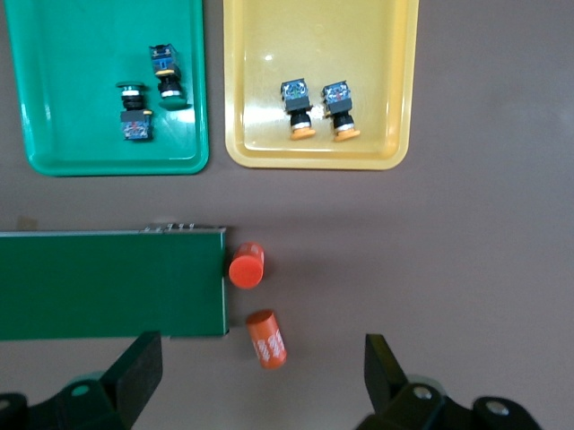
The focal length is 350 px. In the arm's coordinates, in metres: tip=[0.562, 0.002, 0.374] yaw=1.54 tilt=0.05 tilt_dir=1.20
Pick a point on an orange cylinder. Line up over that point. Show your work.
Orange cylinder: at (265, 338)
Going straight down, the gripper lands at: (267, 222)
Gap right in the picture ~ -0.007 m
Gap up in the picture ~ -0.175 m
Picture right, in the arm's axes = (cos(yaw), sin(yaw)) = (cos(1.54), sin(1.54)) = (0.031, 1.000)
Picture up, in the arm's axes = (-sin(yaw), cos(yaw)) = (-1.000, 0.031)
Move = gap right * picture right + gap up * picture up = -0.007 * (0.031, 1.000) + (-0.175) * (-1.000, 0.031) = (0.175, -0.012) m
Goal = tip + move = (0.562, 0.002) + (0.175, -0.012) = (0.737, -0.010) m
Length of the move = sqrt(0.175**2 + (-0.012)**2) = 0.175 m
Lined up before the move (within 0.02 m)? 0.175 >= 0.02, so no
